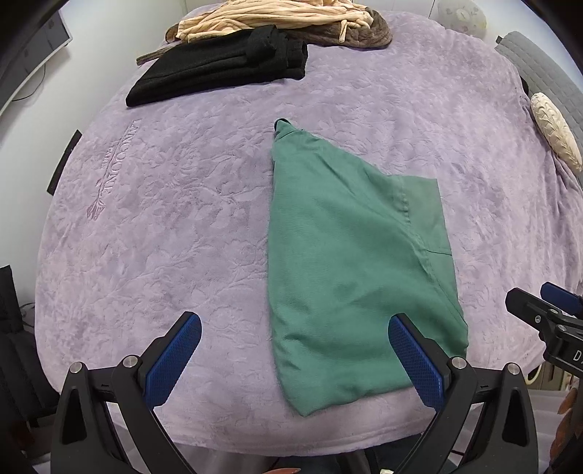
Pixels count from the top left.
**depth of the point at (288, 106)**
approximately 37 centimetres

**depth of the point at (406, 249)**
approximately 23 centimetres

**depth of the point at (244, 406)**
approximately 21 centimetres

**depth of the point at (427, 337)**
approximately 21 centimetres

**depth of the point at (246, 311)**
approximately 25 centimetres

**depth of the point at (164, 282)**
approximately 26 centimetres

